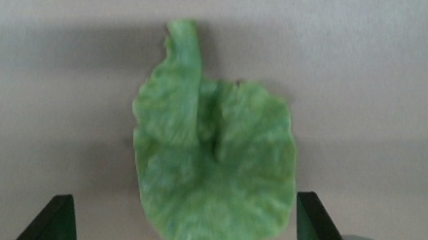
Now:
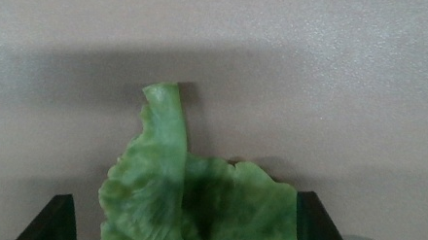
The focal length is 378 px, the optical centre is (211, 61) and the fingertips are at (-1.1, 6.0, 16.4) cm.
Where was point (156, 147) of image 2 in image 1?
[177, 69]
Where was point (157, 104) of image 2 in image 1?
[178, 35]
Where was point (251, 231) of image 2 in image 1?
[251, 135]
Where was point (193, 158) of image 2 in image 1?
[206, 80]
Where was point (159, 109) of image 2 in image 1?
[179, 39]
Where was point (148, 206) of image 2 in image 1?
[171, 114]
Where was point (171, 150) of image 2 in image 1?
[189, 72]
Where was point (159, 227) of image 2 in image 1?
[179, 131]
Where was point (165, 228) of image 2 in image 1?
[184, 131]
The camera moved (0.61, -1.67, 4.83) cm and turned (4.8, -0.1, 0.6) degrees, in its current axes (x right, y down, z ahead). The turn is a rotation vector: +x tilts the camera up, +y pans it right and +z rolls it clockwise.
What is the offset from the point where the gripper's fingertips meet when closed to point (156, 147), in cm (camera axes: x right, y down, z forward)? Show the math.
In image 1: (177, 69)
Lens distortion: small
Without the rotation = (177, 69) rotated by (-4.8, 0.1, -0.6) degrees = (178, 101)
Parallax in y = 101 − 147 = -46 px
Pixels from centre = 101 − 61 = 40 px
Depth = (focal length × move down − pixels from centre × move ahead) ÷ parallax = (378 × (-1.67) − 40 × 4.83) ÷ (-46) = (-631.26 − 193.2) ÷ (-46) = -824.46 ÷ (-46) = 17.9 cm
Right of the camera = (x − centre x) × depth ÷ focal length = (156 − 211) × 17.9 ÷ 378 = -2.6 cm
Down from the camera = (y − centre y) × depth ÷ focal length = (147 − 61) × 17.9 ÷ 378 = 4.1 cm
From the fingertips = (right, down, depth) − fingertips = (-2.6, 4.1, 17.9) − (-1.1, 6.0, 16.4) = (-1.5, -1.9, 1.5) cm
Between the fingers? no
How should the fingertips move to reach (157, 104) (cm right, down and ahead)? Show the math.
In image 1: (178, 35)
Lens distortion: small
Without the rotation = (178, 35) rotated by (-4.8, 0.1, -0.6) degrees = (179, 67)
Parallax in y = 67 − 104 = -37 px
Pixels from centre = 67 − 61 = 6 px
Depth = (focal length × move down − pixels from centre × move ahead) ÷ parallax = (378 × (-1.67) − 6 × 4.83) ÷ (-37) = (-631.26 − 28.98) ÷ (-37) = -660.24 ÷ (-37) = 17.8 cm
Right of the camera = (x − centre x) × depth ÷ focal length = (157 − 211) × 17.8 ÷ 378 = -2.5 cm
Down from the camera = (y − centre y) × depth ÷ focal length = (104 − 61) × 17.8 ÷ 378 = 2.0 cm
From the fingertips = (right, down, depth) − fingertips = (-2.5, 2.0, 17.8) − (-1.1, 6.0, 16.4) = (-1.4, -4.0, 1.4) cm
Between the fingers? no
